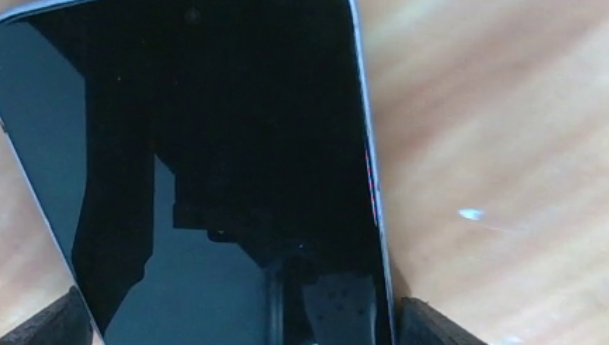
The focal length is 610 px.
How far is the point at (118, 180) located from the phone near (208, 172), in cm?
1.9 cm
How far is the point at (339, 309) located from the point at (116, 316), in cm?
5.3 cm
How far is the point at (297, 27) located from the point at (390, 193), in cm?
4.4 cm
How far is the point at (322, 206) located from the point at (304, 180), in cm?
0.7 cm
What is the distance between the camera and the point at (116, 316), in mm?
140 mm
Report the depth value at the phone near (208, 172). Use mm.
124 mm
